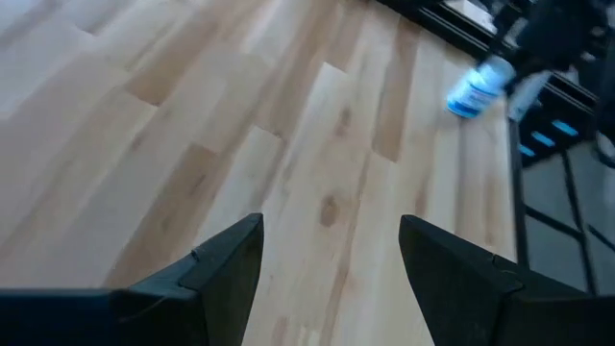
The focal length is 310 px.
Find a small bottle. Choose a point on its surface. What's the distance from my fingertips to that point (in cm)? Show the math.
Where the fingertips would meet: at (338, 230), depth: about 11.0 cm
Small bottle: at (477, 90), depth: about 44.2 cm
Forward = object depth - fingertip depth = 44.2 - 11.0 = 33.2 cm
Right of the fingertips: about 23.0 cm
Down from the fingertips: about -14.1 cm
Total distance = sqrt(forward^2 + right^2 + down^2) = sqrt(33.2^2 + 23.0^2 + (-14.1)^2) = 42.8 cm
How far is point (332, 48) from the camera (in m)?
0.432
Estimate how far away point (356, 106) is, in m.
0.401
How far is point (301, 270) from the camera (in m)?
0.285
